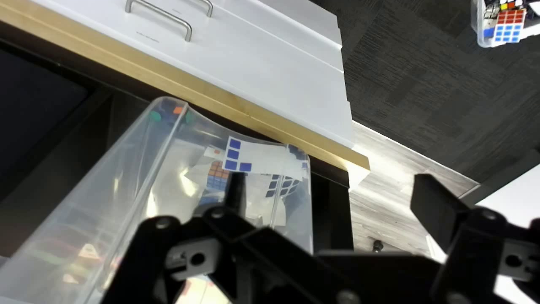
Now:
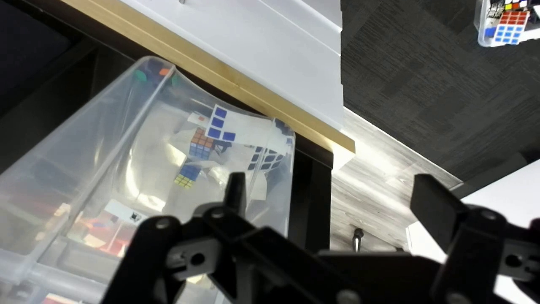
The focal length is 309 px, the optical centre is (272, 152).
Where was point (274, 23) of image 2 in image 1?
[276, 48]
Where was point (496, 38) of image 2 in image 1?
[495, 38]
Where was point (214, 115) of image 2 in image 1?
[229, 147]
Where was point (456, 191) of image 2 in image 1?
[473, 194]
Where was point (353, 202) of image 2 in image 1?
[369, 214]
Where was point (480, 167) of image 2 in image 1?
[495, 166]
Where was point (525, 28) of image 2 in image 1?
[524, 26]
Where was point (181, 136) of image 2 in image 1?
[198, 169]
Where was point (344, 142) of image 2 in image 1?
[358, 159]
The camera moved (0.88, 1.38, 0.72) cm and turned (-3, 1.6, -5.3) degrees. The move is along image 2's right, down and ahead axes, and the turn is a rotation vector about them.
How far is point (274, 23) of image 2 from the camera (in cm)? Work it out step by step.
Same point in image 1: (276, 48)
Lens distortion: small
With the camera's turn undone = (276, 48) rotated by (3, -1.6, 5.3) degrees = (278, 30)
Shift in y = 30 - 23 = 7 px, too small to triangulate
Depth by eye: about 66.4 cm
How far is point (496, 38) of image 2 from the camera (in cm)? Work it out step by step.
Same point in image 1: (495, 38)
Lens distortion: small
With the camera's turn undone = (495, 38) rotated by (3, -1.6, 5.3) degrees = (496, 43)
Shift in y = 43 - 38 = 5 px, too small to triangulate
Depth by eye: about 105.4 cm
